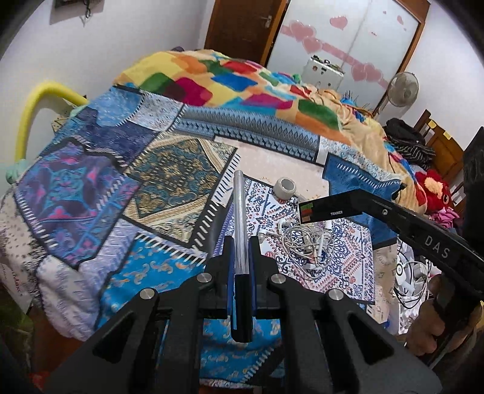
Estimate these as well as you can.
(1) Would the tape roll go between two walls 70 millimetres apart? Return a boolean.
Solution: True
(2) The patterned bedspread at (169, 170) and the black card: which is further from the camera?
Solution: The patterned bedspread.
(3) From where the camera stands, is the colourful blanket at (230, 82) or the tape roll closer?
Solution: The tape roll.
